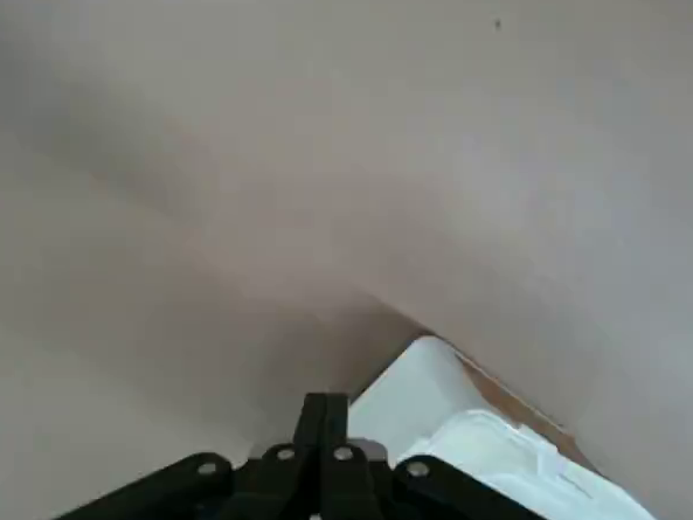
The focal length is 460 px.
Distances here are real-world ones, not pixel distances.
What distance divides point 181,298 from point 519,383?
0.290 m

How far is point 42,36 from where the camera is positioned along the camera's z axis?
262mm

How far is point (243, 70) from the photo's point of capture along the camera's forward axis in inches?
10.98

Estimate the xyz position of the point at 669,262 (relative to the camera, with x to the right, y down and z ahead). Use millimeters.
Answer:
(262, 2, 362)

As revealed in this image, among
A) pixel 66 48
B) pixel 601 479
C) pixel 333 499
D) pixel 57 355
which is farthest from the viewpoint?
pixel 57 355

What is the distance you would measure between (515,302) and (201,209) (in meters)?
0.249

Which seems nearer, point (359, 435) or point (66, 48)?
point (66, 48)

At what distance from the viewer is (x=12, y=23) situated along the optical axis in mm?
258

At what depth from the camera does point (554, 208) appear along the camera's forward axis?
334 mm

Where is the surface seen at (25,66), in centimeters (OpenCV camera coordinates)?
(-18.6, -11.2, 26.6)

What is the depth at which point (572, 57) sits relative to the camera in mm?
295

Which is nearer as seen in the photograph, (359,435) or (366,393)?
(359,435)

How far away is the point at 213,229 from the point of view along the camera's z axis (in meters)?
0.313

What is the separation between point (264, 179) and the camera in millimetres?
304

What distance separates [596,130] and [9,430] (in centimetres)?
49.7

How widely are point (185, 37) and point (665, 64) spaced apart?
1.021 ft

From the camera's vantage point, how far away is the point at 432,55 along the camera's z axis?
0.940ft

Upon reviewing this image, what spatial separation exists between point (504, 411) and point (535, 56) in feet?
0.768

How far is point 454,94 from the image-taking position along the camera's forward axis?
0.973 ft

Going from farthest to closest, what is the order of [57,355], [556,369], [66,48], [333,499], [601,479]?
[556,369] > [57,355] > [601,479] > [66,48] > [333,499]

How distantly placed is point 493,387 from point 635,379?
152 millimetres

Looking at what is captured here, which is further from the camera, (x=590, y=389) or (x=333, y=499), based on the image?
(x=590, y=389)

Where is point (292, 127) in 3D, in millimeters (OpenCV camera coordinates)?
(-34, -85, 294)
